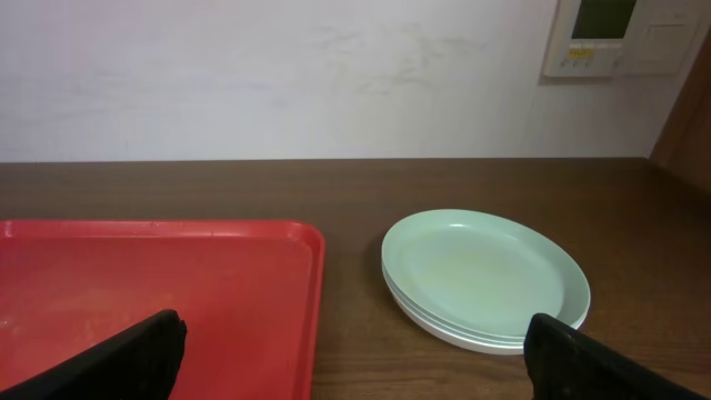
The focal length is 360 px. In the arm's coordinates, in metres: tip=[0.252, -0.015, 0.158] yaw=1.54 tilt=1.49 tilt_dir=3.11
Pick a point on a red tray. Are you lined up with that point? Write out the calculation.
Red tray: pixel (94, 273)
Where the gripper would land, going straight down: below the image
Offset right in the image: about -0.263 m
Offset up in the image: about 0.210 m
Image right, in the arm's axes = (cos(yaw), sin(yaw)) = (cos(1.54), sin(1.54)) = (0.031, 1.000)
Image up, in the arm's axes = (-sin(yaw), cos(yaw)) = (-1.000, 0.031)
Move = offset right * image right + offset up * image up = -0.263 * (0.031, 1.000) + 0.210 * (-1.000, 0.031) = (-0.218, -0.256) m
Goal = tip + move = (0.252, -0.015) + (-0.218, -0.256) = (0.034, -0.271) m
Length of the move = sqrt((-0.218)^2 + (-0.256)^2) = 0.336 m
Lined up (within 0.02 m)? 0.336 >= 0.02, so no
